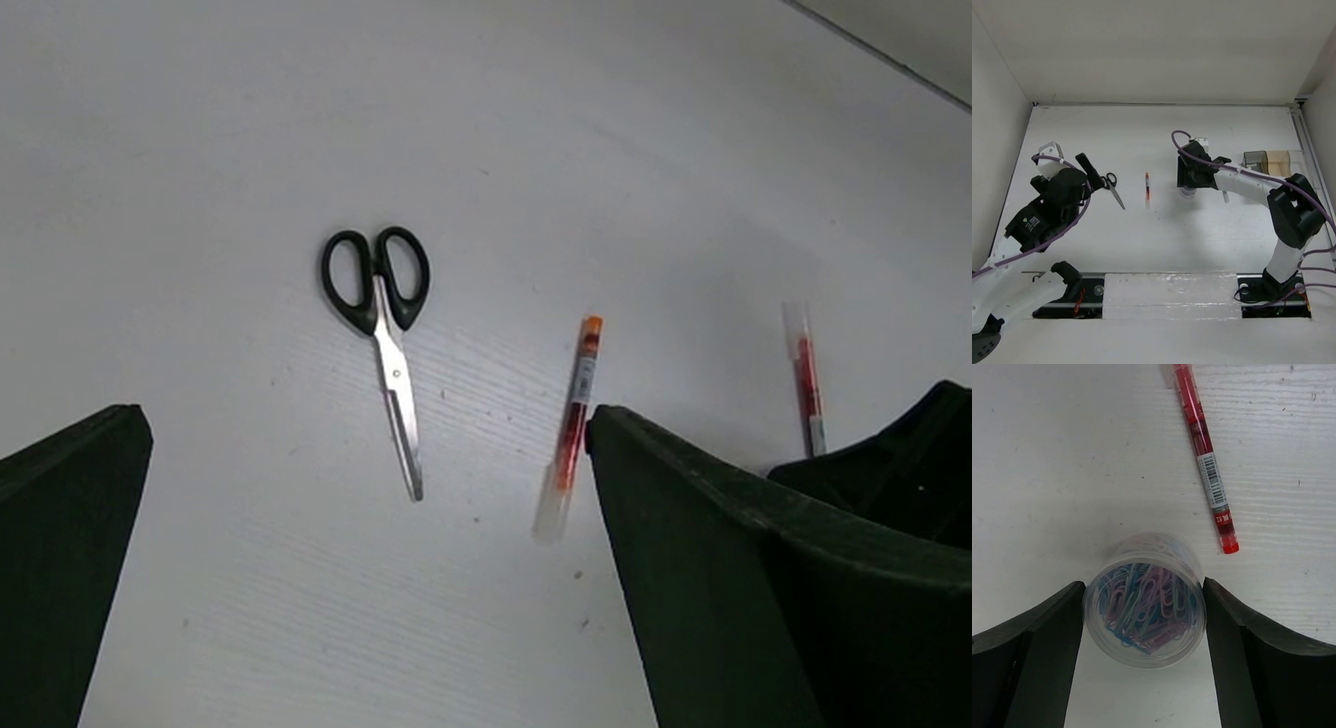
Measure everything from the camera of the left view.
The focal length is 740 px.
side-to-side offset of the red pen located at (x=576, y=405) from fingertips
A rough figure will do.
11 cm right, approximately.

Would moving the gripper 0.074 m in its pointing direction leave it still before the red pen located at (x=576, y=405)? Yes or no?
yes

